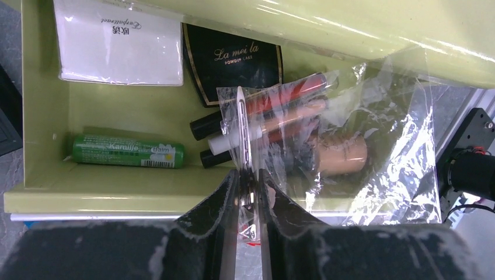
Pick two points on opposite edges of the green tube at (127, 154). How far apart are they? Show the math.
Real size ≈ 1.8 cm
Endpoints: (127, 165), (129, 139)
Size in pixels = sqrt((129 - 127)^2 + (165 - 139)^2) = 26 px
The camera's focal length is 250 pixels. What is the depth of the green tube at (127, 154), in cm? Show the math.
Depth = focal length * real size / size in pixels = 250 * 1.8 / 26 = 17.3 cm
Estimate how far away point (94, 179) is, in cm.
14.4
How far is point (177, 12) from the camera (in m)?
0.097
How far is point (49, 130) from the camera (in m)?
0.140
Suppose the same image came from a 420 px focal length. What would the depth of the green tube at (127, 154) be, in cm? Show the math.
Depth = focal length * real size / size in pixels = 420 * 1.8 / 26 = 29.1 cm
